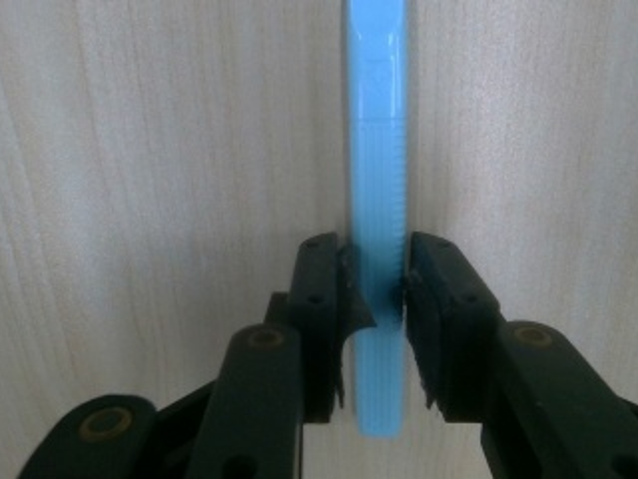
Measured point to point, the toothbrush handle at x=377, y=150 and the spot at x=321, y=224 are 22 mm apart.
The direct distance between the spot at x=359, y=248 and the spot at x=230, y=292 works out to 45 mm.
In the real scene, the spot at x=36, y=152 and the spot at x=152, y=174 are separated by 30 mm, point to point.
The camera sees the toothbrush handle at x=377, y=150 at a depth of 102 mm.
The range from the camera to the spot at x=359, y=248 is 93 mm.
The distance of the spot at x=325, y=176 from the spot at x=371, y=260 is about 27 mm.
From the viewpoint of this photo, the spot at x=36, y=152 is 111 mm away.
